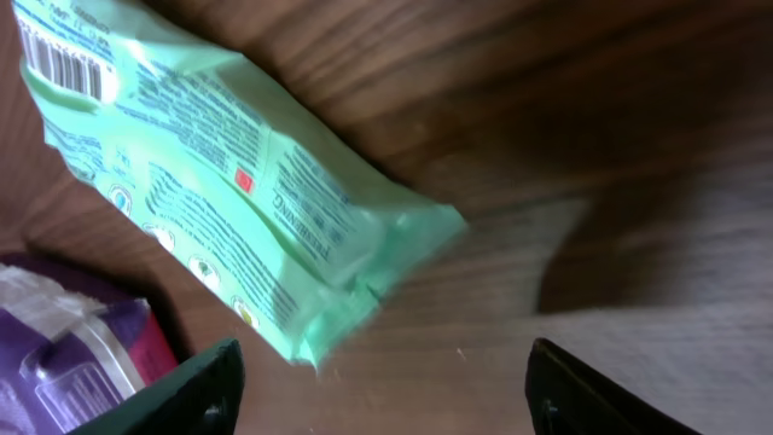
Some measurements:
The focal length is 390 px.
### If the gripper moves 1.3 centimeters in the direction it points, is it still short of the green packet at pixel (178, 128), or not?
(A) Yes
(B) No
A

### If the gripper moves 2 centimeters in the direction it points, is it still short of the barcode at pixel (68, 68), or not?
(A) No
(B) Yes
B

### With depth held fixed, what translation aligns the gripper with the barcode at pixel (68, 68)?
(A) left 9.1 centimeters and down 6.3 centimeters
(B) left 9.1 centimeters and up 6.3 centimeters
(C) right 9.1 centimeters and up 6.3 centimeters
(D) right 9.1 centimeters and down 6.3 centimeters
B

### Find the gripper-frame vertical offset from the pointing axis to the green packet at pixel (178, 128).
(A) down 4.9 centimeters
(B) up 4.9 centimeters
B

